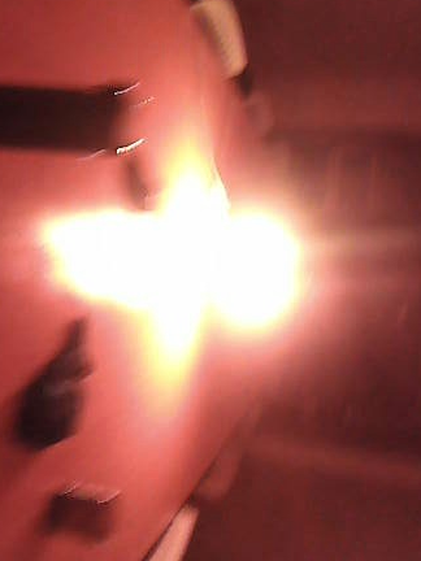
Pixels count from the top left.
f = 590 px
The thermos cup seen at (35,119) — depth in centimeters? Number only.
54.9
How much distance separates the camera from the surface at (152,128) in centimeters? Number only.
129.2
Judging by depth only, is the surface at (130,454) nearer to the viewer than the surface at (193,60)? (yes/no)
Yes
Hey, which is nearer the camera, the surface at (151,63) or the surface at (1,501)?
surface at (1,501)
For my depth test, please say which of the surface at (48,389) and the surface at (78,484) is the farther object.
surface at (78,484)
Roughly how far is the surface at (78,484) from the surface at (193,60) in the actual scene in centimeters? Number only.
109.6
